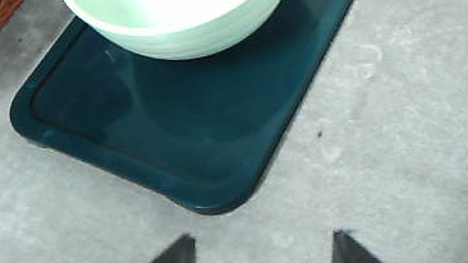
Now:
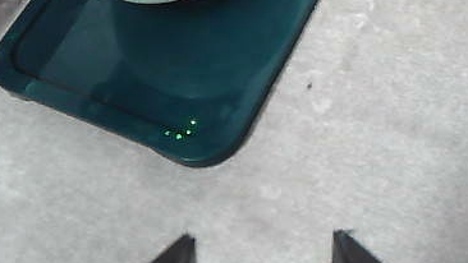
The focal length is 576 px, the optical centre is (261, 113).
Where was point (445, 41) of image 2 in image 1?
[452, 91]
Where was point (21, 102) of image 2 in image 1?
[38, 149]
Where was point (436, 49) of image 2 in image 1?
[443, 98]
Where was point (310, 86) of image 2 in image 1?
[320, 134]
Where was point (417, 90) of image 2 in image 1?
[425, 139]
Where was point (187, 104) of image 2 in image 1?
[201, 152]
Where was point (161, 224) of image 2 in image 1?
out of view
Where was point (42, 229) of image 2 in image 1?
out of view
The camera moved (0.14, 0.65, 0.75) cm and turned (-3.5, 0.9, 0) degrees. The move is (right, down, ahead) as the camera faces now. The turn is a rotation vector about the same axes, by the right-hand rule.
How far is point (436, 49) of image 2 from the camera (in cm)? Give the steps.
In image 1: (443, 98)
Lens distortion: small
With the camera's turn undone = (443, 98) rotated by (3.5, -0.9, 0) degrees = (434, 63)
Disparity in y = 63 − 49 = 14 px
Pixels from centre = 63 − 113 = -50 px
Depth = (focal length × move down − pixels from centre × move ahead) ÷ disparity = (576 × 0.65 − (-50) × 0.75) ÷ 14 = (374.4 − (-37.5)) ÷ 14 = 411.9 ÷ 14 = 29.4 cm
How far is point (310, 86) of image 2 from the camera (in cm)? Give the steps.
In image 1: (320, 134)
Lens distortion: small
With the camera's turn undone = (320, 134) rotated by (3.5, -0.9, 0) degrees = (311, 99)
Disparity in y = 99 − 86 = 13 px
Pixels from centre = 99 − 113 = -14 px
Depth = (focal length × move down − pixels from centre × move ahead) ÷ disparity = (576 × 0.65 − (-14) × 0.75) ÷ 13 = (374.4 − (-10.5)) ÷ 13 = 384.9 ÷ 13 = 29.6 cm
